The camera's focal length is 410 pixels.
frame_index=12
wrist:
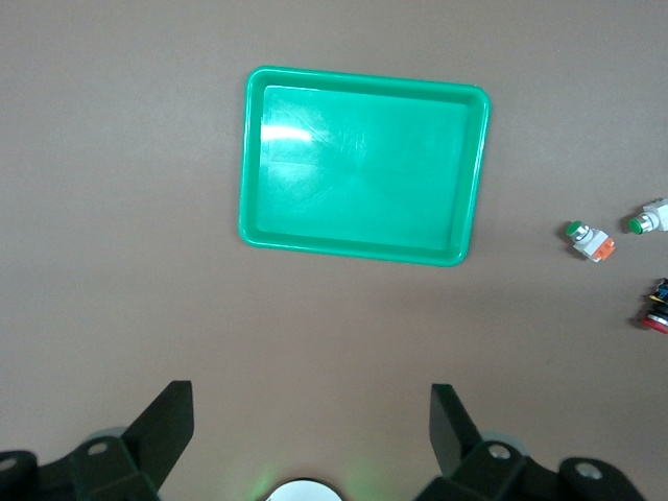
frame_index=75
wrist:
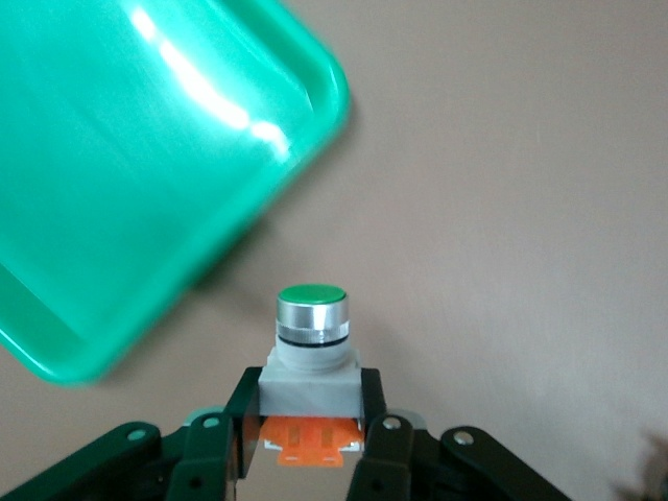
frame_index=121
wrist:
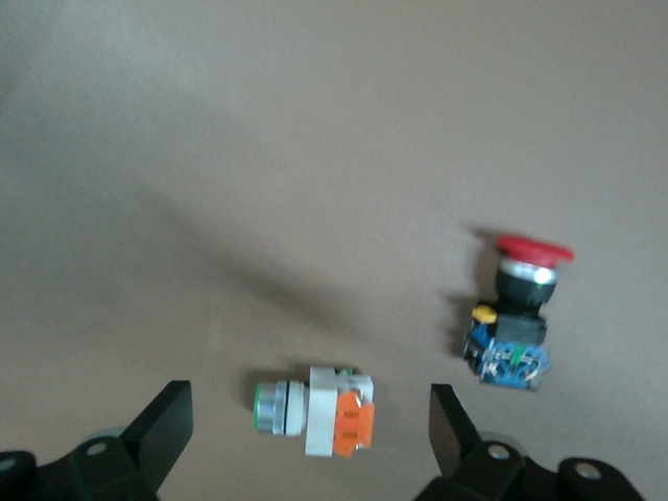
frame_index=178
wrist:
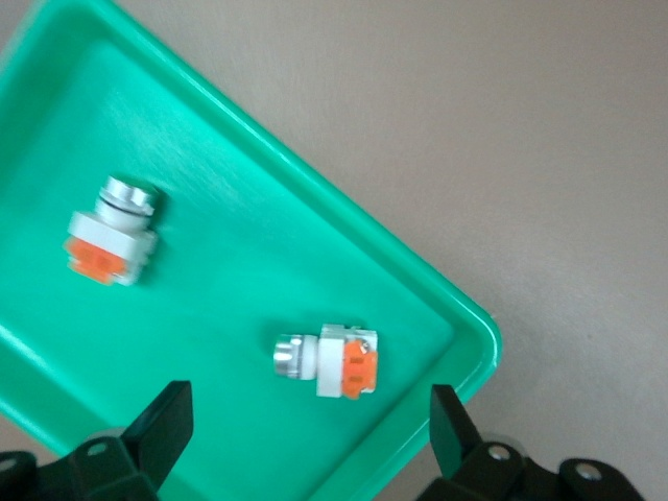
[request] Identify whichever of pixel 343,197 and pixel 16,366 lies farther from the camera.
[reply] pixel 16,366
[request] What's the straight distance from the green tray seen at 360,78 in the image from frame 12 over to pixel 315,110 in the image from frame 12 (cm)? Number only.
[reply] 7.9
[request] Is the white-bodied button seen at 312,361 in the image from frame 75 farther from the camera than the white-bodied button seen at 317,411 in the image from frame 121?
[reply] No
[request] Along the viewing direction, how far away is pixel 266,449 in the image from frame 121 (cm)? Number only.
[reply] 23.7
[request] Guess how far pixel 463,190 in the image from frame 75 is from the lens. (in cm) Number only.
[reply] 24.8
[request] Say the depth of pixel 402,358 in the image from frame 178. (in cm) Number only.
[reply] 27.0
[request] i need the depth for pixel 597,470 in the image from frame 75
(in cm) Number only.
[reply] 26.3
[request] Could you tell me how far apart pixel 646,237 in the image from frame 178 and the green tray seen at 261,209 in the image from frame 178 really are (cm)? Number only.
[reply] 24.2
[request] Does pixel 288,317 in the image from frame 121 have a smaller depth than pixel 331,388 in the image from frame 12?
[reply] Yes
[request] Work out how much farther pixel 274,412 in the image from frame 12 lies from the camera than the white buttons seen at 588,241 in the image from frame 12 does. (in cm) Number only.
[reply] 10.2
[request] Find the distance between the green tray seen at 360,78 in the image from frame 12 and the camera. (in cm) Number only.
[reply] 55.0
